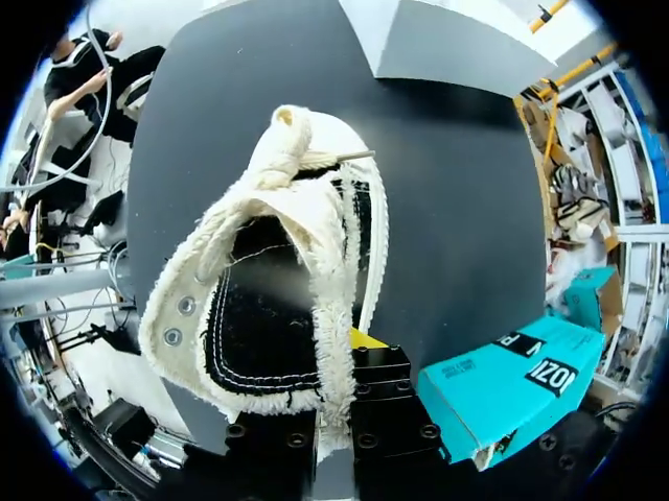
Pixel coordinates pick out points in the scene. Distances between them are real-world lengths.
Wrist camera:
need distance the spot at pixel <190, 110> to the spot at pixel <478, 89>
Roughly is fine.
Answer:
~46 cm
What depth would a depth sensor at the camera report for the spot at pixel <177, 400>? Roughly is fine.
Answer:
~24 cm
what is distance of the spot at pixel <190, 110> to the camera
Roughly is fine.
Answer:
~23 cm
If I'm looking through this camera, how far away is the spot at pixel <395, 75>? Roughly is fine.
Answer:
~23 cm
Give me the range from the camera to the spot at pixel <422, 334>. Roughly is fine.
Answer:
~24 cm
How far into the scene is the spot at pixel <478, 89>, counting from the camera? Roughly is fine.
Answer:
~24 cm
